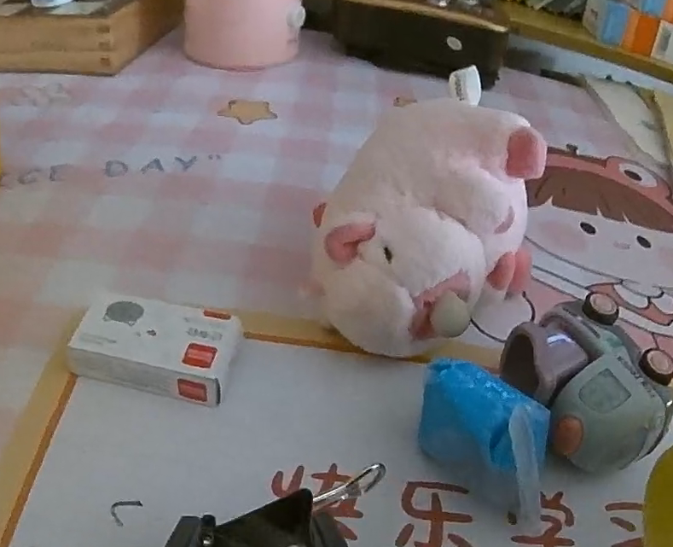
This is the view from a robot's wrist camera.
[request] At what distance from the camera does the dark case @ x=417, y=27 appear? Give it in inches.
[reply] Its depth is about 17.4 in.
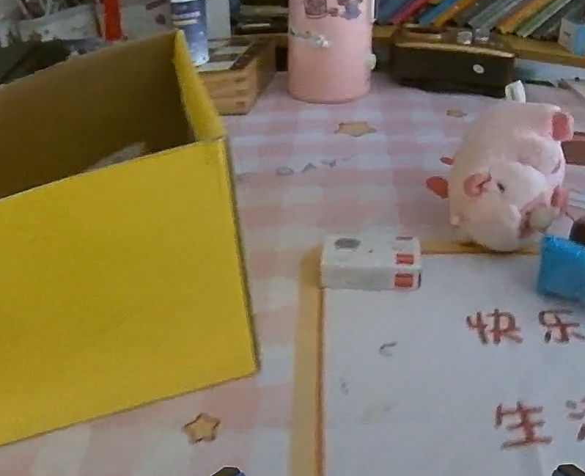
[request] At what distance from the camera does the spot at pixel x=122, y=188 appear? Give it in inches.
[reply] Its depth is about 7.1 in.
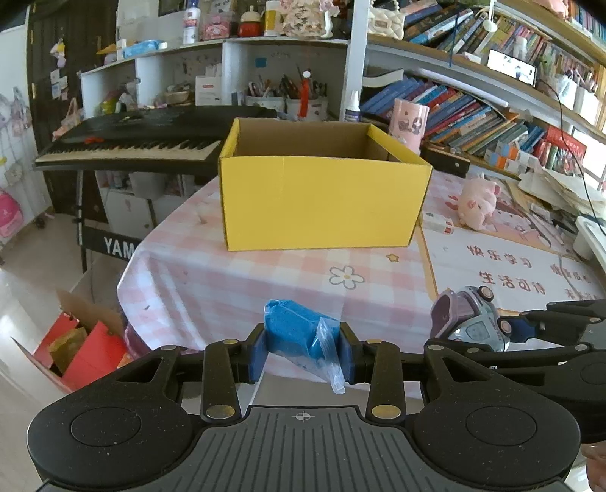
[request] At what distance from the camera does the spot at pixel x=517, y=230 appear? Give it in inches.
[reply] Its depth is about 17.8 in.
